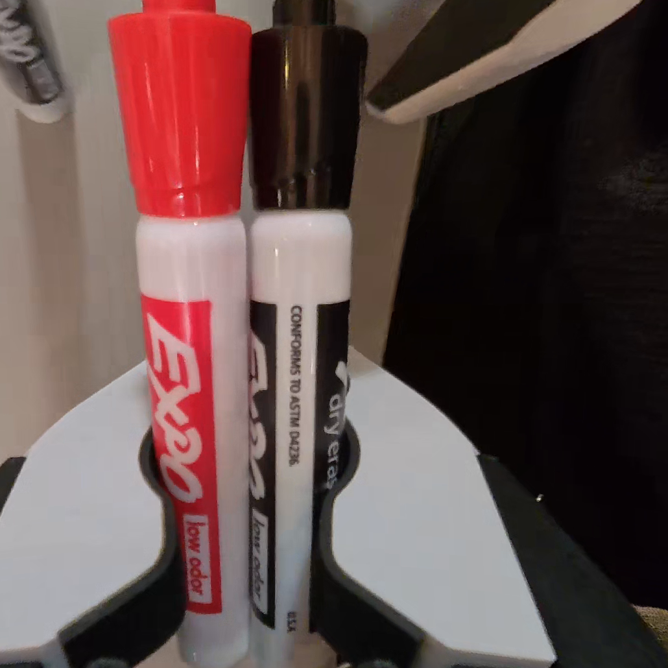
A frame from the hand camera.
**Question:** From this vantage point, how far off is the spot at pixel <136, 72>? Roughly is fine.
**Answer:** 0.07 metres

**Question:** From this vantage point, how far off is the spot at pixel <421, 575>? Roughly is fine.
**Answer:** 0.07 metres

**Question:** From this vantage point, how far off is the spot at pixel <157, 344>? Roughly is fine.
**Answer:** 0.08 metres

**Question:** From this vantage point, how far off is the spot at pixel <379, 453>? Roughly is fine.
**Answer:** 0.09 metres

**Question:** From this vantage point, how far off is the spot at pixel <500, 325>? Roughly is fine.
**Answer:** 0.30 metres

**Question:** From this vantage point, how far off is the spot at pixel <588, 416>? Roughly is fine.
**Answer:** 0.28 metres

